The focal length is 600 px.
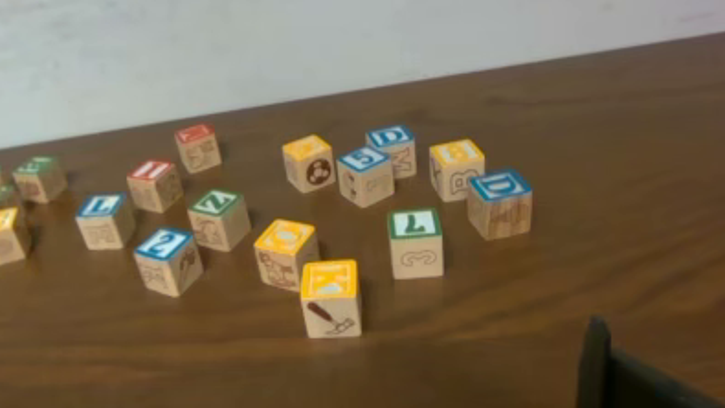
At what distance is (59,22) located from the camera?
0.54m

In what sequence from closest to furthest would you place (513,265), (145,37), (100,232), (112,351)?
(112,351), (513,265), (100,232), (145,37)

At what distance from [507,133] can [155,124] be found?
0.35 metres

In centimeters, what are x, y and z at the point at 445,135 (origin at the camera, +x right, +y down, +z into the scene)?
(6.7, -5.8, 52.0)

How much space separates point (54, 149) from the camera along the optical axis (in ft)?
1.91

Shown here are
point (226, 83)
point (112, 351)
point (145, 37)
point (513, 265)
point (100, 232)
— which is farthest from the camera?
point (226, 83)

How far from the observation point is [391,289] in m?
0.36

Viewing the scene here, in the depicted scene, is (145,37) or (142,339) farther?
(145,37)

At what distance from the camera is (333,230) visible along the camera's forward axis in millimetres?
419

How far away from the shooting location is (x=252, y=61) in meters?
0.59

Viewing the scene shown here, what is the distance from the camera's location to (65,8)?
20.95 inches

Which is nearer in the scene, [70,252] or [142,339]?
[142,339]

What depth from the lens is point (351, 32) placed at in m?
0.59

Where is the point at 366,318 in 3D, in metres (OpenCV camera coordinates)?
(0.001, 0.065, 0.346)

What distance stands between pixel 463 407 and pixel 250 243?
0.19 m

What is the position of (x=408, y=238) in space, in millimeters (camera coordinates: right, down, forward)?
(25, 20, 356)

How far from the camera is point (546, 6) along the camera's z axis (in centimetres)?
59.9

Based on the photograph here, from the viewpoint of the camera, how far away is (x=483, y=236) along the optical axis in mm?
399

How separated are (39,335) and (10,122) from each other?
1.092ft

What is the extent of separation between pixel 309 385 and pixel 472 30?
416 mm

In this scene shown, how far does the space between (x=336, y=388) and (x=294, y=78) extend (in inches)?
14.77

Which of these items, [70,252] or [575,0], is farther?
[575,0]

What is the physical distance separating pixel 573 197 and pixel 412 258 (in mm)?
133
